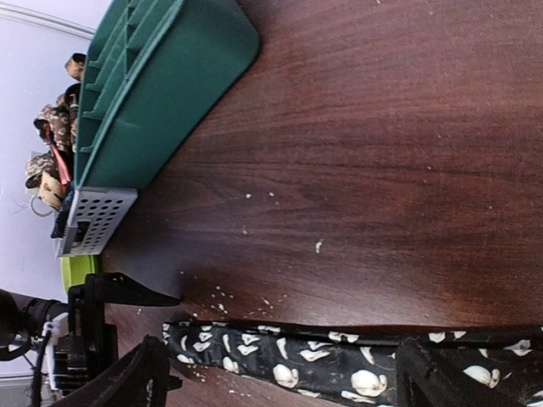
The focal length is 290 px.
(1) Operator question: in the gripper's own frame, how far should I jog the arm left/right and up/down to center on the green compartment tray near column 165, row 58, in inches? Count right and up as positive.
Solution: -3.0, 4.2
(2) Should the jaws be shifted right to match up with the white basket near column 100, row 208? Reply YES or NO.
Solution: NO
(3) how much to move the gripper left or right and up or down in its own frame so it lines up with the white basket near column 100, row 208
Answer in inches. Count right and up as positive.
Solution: -8.5, -1.7
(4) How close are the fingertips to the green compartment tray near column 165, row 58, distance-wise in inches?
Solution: 7.3
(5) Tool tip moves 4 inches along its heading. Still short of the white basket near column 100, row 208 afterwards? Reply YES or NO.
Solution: YES
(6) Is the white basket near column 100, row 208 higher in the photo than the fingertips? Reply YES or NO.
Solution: YES
